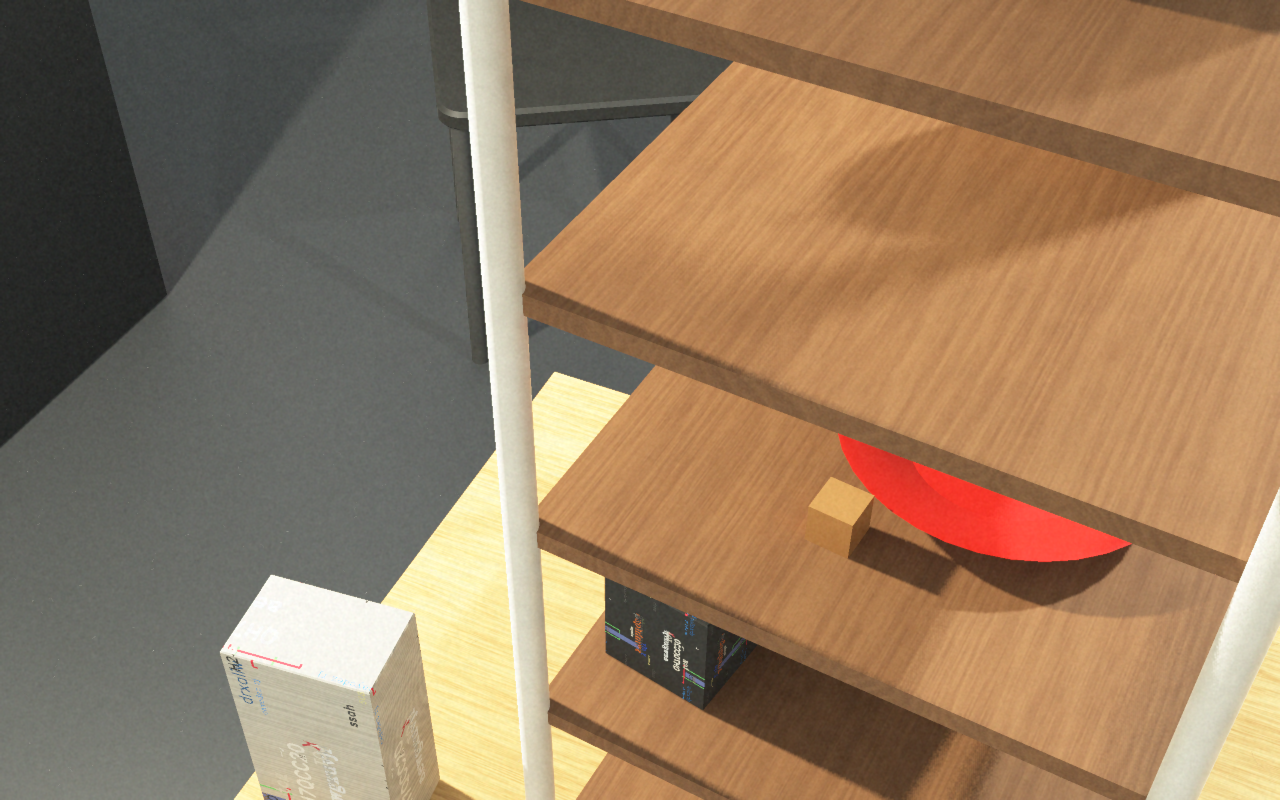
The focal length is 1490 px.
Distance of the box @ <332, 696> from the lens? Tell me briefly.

Approximately 824 mm.

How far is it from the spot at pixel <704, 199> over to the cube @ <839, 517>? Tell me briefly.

Roughly 160 mm in a straight line.

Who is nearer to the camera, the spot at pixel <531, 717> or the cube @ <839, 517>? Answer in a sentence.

The cube @ <839, 517> is the nearer one.

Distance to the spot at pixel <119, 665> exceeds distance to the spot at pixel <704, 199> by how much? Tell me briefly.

1250 mm more distance.

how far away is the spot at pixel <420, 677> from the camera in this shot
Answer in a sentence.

I'd estimate 885 mm.

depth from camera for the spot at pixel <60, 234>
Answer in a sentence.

The depth is 2196 mm.

